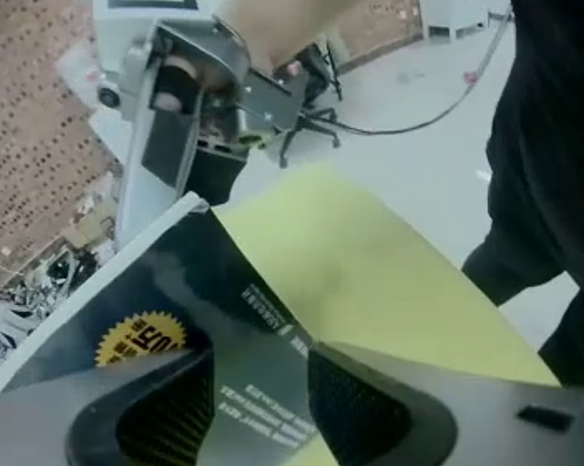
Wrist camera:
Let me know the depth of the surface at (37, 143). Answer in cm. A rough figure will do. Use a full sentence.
The distance between the lens and the surface at (37, 143) is 144 cm.
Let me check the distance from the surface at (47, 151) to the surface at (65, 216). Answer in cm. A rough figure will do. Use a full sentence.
The estimated distance from the surface at (65, 216) to the surface at (47, 151) is 70 cm.
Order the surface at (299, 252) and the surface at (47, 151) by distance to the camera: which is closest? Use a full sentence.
In the depth comparison of the surface at (299, 252) and the surface at (47, 151), the closer one is the surface at (299, 252).
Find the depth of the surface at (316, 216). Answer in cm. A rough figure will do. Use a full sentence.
As far as I can tell, the surface at (316, 216) is 32 cm from the camera.
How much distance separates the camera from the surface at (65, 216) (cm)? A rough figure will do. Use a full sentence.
Looking through the camera, the surface at (65, 216) is about 194 cm away.
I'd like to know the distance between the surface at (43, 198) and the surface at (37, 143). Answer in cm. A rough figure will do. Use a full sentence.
distance from the surface at (43, 198) to the surface at (37, 143) is roughly 56 cm
